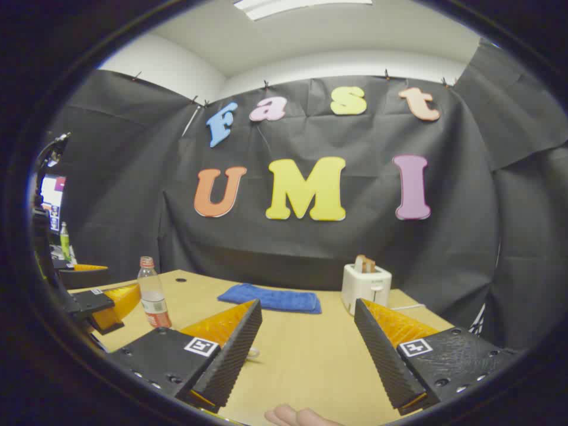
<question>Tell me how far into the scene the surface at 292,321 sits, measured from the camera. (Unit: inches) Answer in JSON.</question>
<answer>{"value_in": 19.1}</answer>
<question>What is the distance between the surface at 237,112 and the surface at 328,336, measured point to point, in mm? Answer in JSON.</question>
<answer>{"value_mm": 1465}</answer>
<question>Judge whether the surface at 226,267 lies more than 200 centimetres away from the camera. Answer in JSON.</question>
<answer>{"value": false}</answer>
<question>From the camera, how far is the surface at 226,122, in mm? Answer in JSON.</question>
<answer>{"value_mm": 1156}</answer>
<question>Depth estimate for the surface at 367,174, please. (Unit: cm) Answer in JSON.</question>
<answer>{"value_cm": 73.6}</answer>
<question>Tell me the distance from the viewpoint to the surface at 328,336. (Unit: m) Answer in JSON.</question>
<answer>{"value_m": 0.381}</answer>
